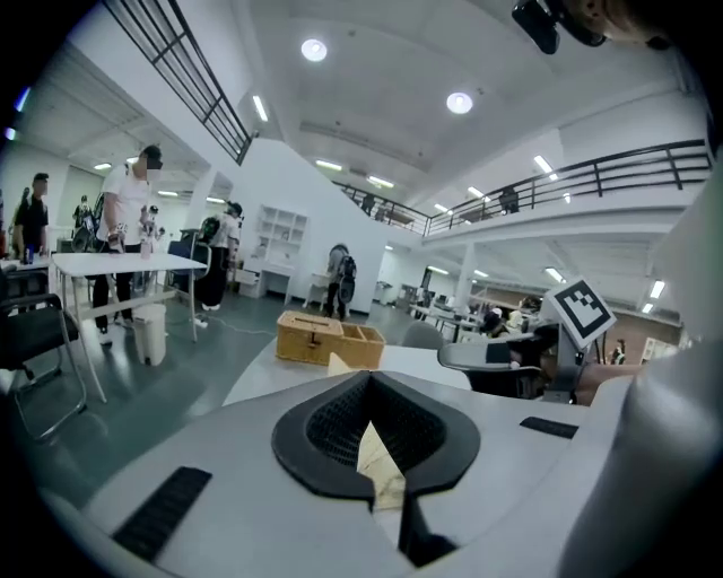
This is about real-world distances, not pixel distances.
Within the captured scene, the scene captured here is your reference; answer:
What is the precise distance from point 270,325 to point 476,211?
512.2 centimetres

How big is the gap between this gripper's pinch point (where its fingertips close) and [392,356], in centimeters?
54.8

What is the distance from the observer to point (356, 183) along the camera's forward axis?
7564 millimetres

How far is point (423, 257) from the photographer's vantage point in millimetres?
6994

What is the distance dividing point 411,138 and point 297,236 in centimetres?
512.2

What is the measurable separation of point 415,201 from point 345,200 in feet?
16.838

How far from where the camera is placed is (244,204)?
3128 mm

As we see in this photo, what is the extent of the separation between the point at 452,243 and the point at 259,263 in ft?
15.232

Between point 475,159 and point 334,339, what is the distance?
598.4 cm

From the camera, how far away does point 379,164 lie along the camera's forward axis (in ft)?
21.237

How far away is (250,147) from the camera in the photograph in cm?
301.8

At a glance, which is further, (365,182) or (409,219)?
(365,182)

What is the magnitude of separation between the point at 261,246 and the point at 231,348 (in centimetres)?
257.1

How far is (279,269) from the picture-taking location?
3125 mm

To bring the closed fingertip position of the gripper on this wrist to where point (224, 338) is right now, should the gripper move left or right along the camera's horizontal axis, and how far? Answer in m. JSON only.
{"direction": "left", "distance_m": 1.546}

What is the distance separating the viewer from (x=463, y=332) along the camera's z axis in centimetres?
350.6

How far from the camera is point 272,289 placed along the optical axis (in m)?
3.604

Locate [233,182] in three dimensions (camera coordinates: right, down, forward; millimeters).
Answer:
(-3125, -2445, 2990)

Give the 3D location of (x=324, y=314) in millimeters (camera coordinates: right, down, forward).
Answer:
(-862, 551, 3347)

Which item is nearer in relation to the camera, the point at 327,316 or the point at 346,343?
the point at 346,343

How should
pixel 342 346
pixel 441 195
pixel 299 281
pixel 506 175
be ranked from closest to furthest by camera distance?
pixel 342 346
pixel 299 281
pixel 506 175
pixel 441 195

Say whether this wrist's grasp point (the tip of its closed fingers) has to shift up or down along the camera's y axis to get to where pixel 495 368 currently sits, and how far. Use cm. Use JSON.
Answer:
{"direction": "down", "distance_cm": 2.7}

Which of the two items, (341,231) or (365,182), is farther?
(365,182)

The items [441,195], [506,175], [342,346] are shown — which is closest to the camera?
[342,346]

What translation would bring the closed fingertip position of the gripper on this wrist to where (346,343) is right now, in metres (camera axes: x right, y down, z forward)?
(-0.066, 0.101, 0.337)

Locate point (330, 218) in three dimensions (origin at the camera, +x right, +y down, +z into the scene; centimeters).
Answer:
(-84.4, -156.0, 366.7)

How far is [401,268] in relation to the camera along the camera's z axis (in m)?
6.845
